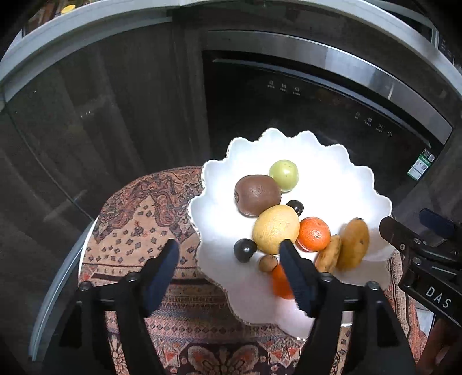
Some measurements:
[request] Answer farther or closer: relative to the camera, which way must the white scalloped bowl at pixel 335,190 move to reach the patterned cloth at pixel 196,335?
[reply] Closer.
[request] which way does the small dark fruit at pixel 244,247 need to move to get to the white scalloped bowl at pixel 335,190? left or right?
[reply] Right.
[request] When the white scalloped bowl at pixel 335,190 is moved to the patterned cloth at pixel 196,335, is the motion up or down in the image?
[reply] Down.
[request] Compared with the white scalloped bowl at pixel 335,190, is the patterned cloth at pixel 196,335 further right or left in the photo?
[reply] Left.
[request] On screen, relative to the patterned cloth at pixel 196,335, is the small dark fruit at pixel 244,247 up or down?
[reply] Up.
